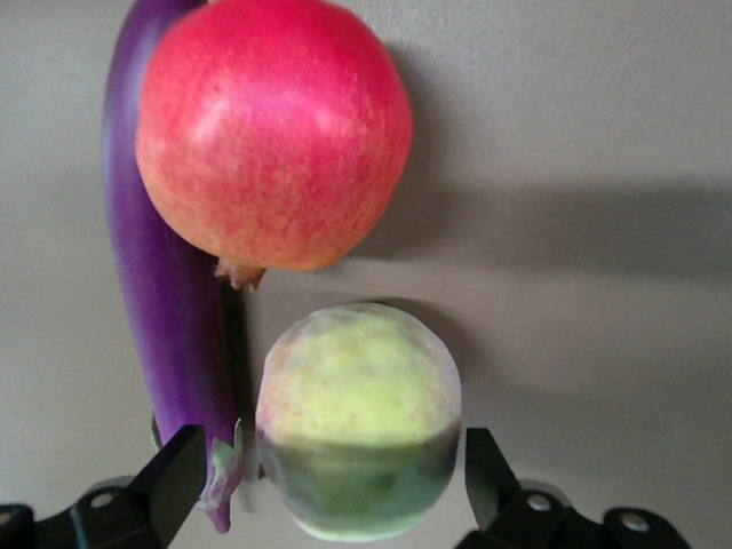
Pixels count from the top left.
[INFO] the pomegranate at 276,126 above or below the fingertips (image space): above
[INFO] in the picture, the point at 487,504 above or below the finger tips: below
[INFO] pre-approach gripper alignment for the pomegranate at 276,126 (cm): left: 1; up: 10
